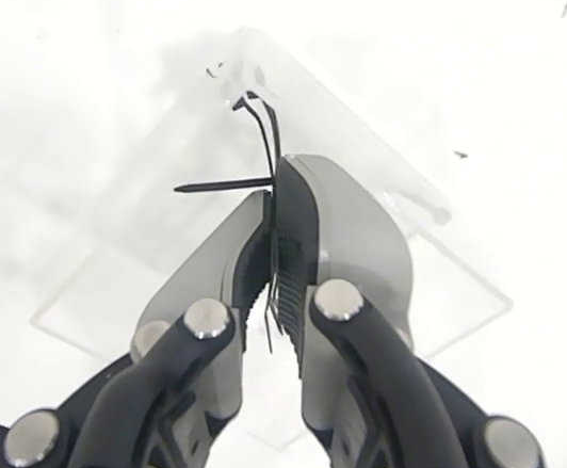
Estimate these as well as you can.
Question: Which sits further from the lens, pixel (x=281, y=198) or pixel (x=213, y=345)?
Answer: pixel (x=281, y=198)

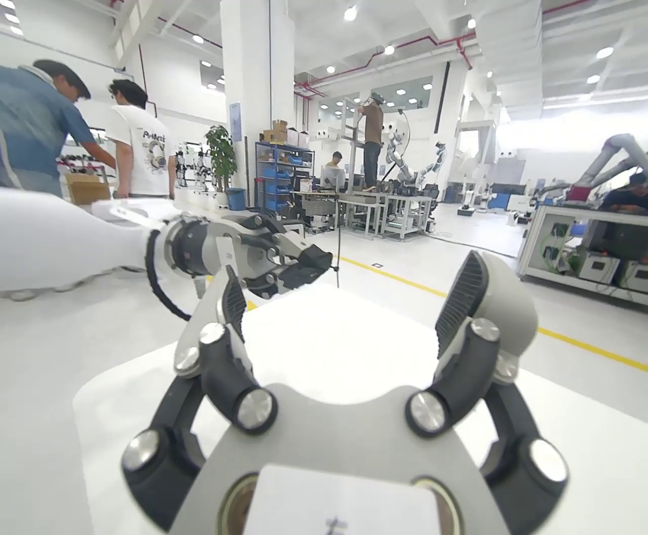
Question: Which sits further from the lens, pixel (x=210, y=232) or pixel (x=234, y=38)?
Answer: pixel (x=234, y=38)

